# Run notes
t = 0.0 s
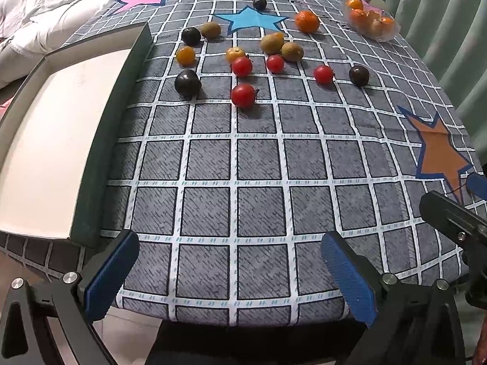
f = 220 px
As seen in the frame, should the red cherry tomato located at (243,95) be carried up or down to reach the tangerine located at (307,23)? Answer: up
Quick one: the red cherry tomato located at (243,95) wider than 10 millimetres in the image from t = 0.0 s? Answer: yep
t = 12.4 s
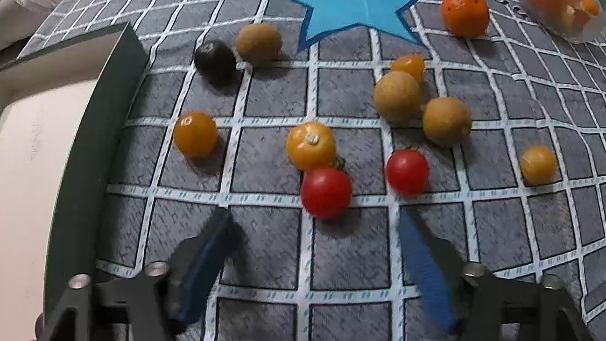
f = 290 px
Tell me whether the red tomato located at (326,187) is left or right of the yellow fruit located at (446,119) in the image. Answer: left
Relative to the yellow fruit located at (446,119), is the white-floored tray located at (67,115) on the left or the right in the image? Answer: left
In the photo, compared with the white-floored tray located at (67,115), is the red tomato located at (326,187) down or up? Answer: down
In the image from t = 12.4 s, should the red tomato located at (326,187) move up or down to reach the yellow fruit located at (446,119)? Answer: up
